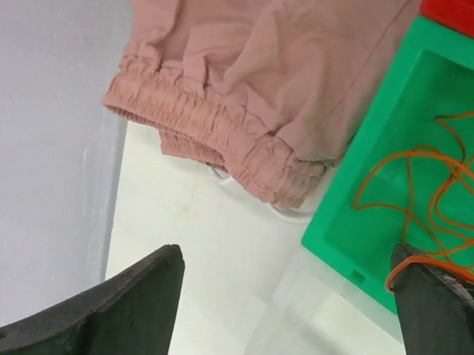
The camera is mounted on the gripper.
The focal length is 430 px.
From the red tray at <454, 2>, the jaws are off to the left as seen in the photo.
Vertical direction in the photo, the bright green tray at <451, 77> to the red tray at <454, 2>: up.
